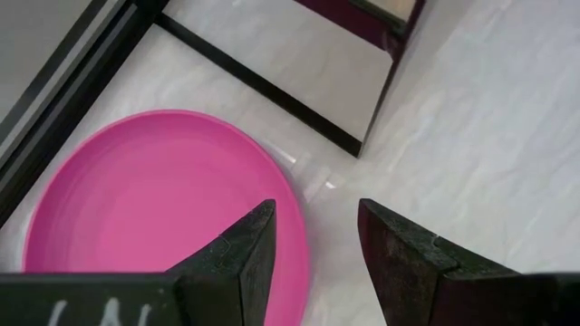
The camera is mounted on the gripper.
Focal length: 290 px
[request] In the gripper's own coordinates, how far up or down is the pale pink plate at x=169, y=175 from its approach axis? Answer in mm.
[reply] down 25 millimeters
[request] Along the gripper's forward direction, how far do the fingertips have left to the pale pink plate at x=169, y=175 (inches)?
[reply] roughly 4.1 inches
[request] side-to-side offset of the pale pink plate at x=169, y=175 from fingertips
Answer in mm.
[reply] left 101 millimeters
